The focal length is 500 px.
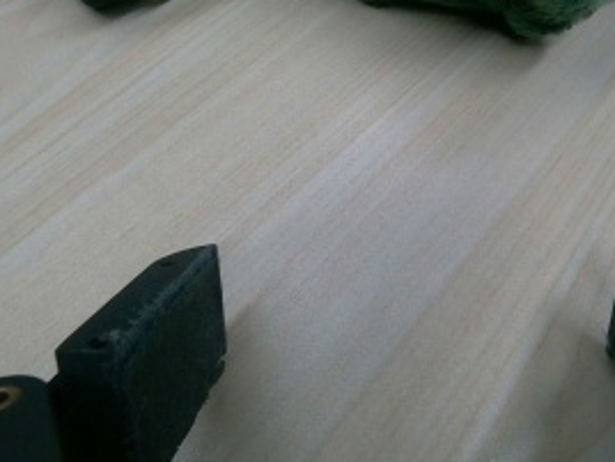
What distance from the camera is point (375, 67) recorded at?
14.2cm

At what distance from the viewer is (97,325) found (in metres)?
0.07

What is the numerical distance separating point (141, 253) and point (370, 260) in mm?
53

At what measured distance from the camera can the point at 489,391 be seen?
9.5 centimetres

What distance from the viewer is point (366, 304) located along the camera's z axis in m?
0.11

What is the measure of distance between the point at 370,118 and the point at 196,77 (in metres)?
0.05

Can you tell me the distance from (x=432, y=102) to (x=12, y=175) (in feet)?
0.36

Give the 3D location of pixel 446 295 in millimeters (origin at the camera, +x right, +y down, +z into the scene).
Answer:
(31, 14, 106)

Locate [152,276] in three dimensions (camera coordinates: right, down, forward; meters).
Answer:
(-0.023, 0.007, 0.079)

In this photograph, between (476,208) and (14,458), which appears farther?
(476,208)

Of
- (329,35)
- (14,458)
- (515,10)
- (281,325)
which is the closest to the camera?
(14,458)

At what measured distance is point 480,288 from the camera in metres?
0.11

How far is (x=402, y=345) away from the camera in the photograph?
102 millimetres

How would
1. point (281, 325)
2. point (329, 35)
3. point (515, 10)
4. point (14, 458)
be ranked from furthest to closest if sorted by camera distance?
1. point (329, 35)
2. point (515, 10)
3. point (281, 325)
4. point (14, 458)

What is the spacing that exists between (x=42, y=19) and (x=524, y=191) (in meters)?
0.15

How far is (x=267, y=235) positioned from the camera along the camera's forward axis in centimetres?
11.9

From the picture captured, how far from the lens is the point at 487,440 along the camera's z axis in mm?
91

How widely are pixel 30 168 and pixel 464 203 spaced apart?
0.11 metres

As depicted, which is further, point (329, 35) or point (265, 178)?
point (329, 35)

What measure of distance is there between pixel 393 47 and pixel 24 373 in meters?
0.12

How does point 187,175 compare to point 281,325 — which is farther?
point 187,175

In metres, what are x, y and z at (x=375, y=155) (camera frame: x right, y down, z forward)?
(0.018, -0.019, 0.127)

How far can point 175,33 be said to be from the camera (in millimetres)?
157
